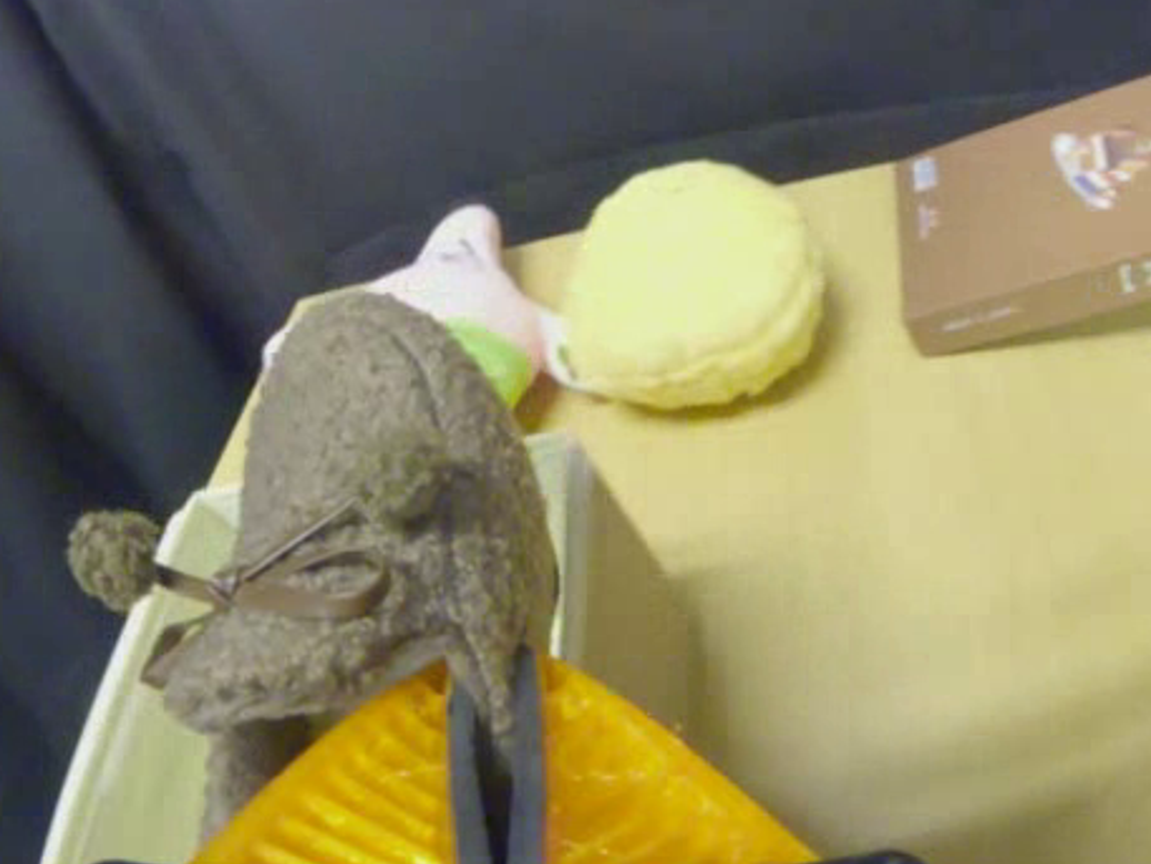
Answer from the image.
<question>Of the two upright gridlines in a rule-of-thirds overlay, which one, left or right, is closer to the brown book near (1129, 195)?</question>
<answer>Right.</answer>
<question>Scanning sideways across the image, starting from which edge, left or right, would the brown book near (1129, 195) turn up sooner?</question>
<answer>Right.</answer>
